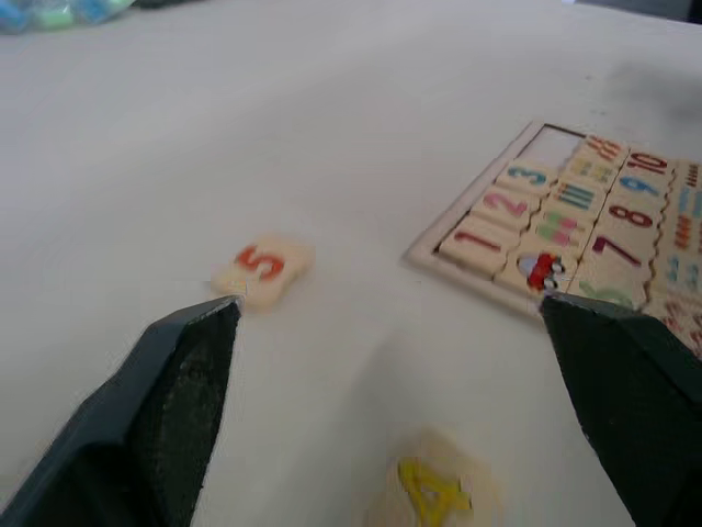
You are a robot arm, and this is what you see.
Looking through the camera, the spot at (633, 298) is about 18 centimeters away.
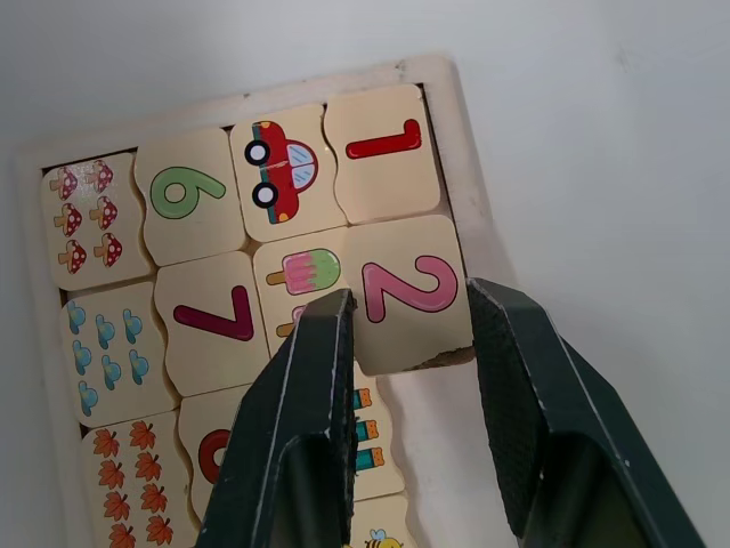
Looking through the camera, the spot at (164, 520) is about 12 centimeters away.
